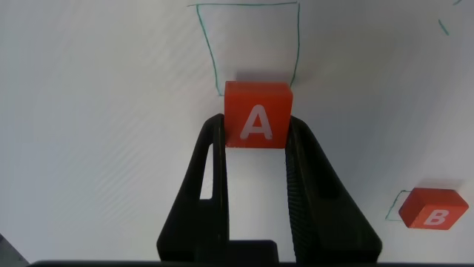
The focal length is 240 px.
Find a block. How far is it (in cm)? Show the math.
Position in the image: (257, 101)
Opposite edges: (224, 113), (290, 115)
Size in the image = sqrt((290 - 224)^2 + (115 - 113)^2) = 66 px
Physical size: about 3.1 cm
Depth = focal length * physical size / size in the image = 240 * 3.1 / 66 = 11.3 cm
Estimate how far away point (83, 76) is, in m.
0.14
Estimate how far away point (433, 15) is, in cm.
11.1
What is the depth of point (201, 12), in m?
0.11
